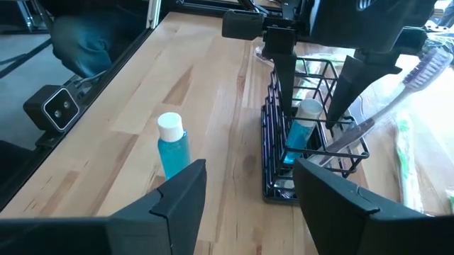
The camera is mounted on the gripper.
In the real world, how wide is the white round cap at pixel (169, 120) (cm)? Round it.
Roughly 2 cm.

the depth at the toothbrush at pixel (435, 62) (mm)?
Roughly 166 mm.

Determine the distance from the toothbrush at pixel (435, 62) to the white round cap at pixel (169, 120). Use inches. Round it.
Roughly 9 in.

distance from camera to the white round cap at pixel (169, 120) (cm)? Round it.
Roughly 22 cm.

